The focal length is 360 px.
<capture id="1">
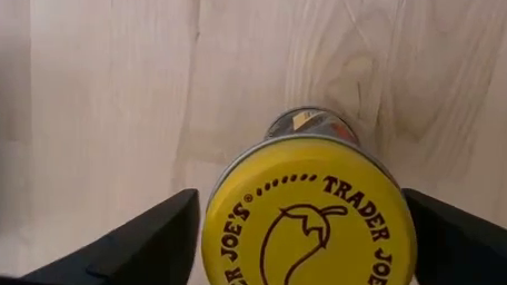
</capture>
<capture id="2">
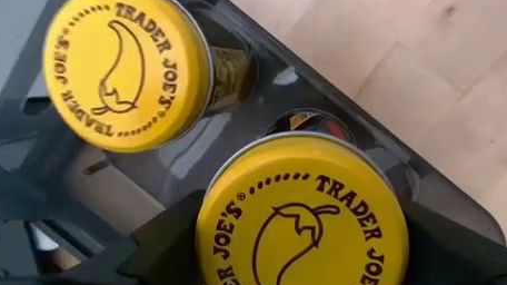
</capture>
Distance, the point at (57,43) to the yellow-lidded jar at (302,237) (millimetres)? 83
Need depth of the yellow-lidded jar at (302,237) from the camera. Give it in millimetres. 75
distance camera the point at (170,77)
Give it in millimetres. 97
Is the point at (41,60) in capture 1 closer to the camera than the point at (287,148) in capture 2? no
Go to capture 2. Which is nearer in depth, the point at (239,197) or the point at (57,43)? point at (239,197)
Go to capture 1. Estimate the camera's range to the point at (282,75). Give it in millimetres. 176
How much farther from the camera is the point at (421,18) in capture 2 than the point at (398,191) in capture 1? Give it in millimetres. 111
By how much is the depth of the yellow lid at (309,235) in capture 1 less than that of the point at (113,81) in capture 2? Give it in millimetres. 25
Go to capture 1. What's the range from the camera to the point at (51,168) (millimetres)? 205
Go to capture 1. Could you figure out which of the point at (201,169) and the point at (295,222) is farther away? point at (201,169)
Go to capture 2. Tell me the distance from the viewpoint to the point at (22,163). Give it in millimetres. 188
